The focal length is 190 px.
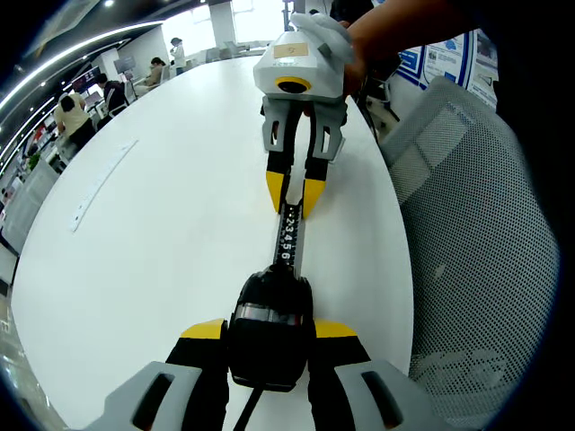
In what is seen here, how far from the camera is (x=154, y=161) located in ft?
1.057

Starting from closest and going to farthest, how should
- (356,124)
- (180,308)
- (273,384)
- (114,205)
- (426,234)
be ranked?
(273,384), (180,308), (426,234), (114,205), (356,124)

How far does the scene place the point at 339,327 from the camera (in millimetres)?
90

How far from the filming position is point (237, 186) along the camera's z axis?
0.255 metres

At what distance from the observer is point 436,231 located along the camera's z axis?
0.594 feet

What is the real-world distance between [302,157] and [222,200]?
5.39 inches

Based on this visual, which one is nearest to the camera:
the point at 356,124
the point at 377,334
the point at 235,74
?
the point at 377,334

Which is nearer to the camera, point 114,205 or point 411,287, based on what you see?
point 411,287

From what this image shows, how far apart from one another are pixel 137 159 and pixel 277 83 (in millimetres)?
398

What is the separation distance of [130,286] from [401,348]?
32.3 centimetres

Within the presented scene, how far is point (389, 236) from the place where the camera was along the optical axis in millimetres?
199

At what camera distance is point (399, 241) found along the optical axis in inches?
7.63

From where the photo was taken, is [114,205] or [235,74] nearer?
[114,205]

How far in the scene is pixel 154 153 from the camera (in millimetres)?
341

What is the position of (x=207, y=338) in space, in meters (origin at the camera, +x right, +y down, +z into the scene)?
(-0.034, 0.054, 0.078)

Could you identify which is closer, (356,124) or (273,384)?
(273,384)

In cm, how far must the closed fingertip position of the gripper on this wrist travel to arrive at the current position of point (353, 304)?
8.7

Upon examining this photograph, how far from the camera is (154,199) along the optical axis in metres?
0.259

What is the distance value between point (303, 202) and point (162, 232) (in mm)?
189

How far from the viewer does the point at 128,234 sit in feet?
0.749

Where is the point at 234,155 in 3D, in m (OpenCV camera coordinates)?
(-0.072, -0.118, 0.293)

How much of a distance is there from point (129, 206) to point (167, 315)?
21.2cm

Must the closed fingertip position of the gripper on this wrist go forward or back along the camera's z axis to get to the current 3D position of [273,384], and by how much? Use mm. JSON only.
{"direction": "back", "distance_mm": 39}

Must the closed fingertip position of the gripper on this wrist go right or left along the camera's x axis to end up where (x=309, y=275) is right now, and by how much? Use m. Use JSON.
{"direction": "right", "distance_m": 0.028}

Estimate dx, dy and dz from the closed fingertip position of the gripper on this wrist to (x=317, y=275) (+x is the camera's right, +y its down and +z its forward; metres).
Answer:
(0.036, -0.011, 0.069)

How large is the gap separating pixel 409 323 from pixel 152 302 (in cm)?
28.6

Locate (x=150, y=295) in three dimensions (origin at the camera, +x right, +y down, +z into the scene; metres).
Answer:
(-0.151, 0.081, 0.180)
